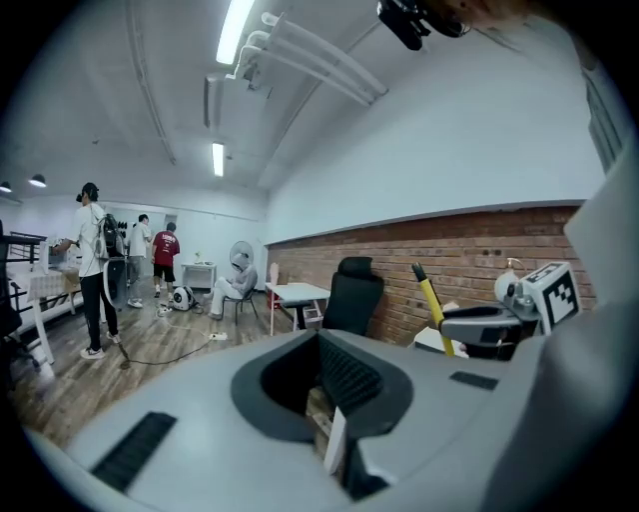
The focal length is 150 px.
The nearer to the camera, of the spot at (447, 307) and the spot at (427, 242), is the spot at (447, 307).
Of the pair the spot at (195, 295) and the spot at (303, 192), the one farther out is the spot at (195, 295).
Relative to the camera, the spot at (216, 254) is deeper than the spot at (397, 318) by 243 cm.
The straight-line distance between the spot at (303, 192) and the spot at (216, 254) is 279 cm.
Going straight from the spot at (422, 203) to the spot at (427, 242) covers 26 cm.
